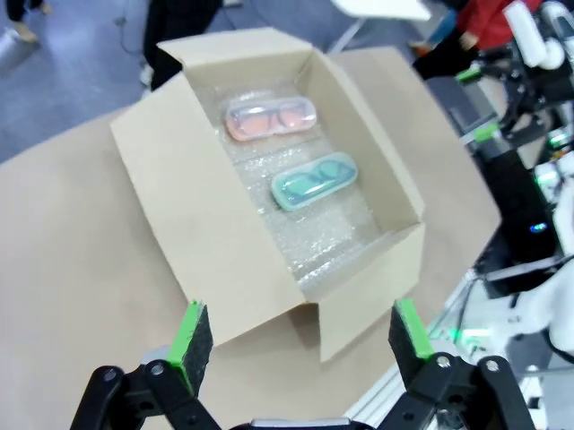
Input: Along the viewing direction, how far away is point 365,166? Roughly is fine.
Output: around 22 inches
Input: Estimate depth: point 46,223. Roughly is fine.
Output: around 14 inches
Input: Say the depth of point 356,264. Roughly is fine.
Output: around 18 inches
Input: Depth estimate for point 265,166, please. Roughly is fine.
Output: around 20 inches
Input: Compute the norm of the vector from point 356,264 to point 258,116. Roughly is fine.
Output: around 11 inches
